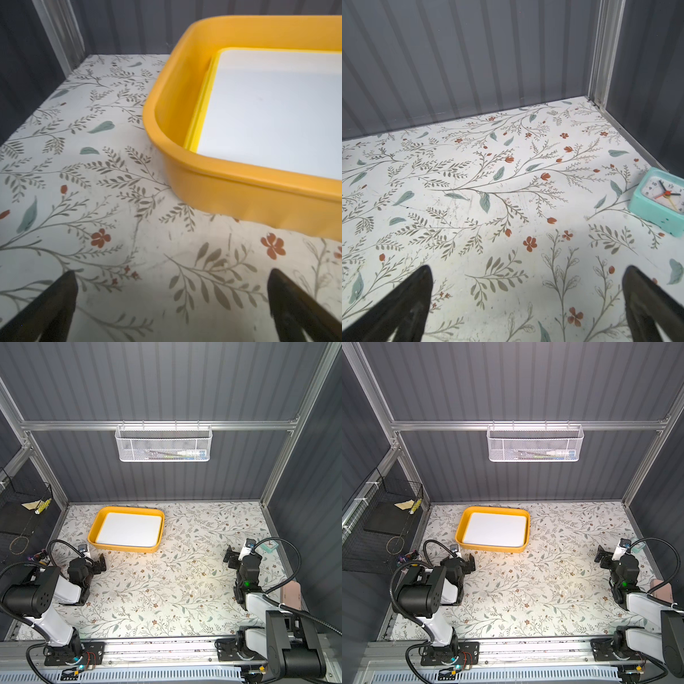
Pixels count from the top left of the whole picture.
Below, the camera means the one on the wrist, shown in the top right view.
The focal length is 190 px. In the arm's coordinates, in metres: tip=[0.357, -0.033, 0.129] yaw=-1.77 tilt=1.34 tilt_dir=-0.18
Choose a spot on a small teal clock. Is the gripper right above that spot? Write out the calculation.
Small teal clock: at (666, 200)
Going straight down, the gripper lands at: (539, 337)
Gap right in the image: about 0.156 m
Gap up in the image: about 0.112 m
Image right, in the arm's axes = (cos(yaw), sin(yaw)) = (cos(-1.77), sin(-1.77)) = (-0.198, -0.980)
Image up, in the arm's axes = (-sin(yaw), cos(yaw)) = (0.980, -0.198)
Move = gap right * image right + gap up * image up = 0.156 * (-0.198, -0.980) + 0.112 * (0.980, -0.198) = (0.079, -0.175) m
New position = tip + move = (0.357, -0.033) + (0.079, -0.175) = (0.436, -0.208) m
Distance to move = sqrt(0.079^2 + (-0.175)^2) = 0.192 m
Lined up (within 0.02 m)? 0.192 >= 0.02, so no
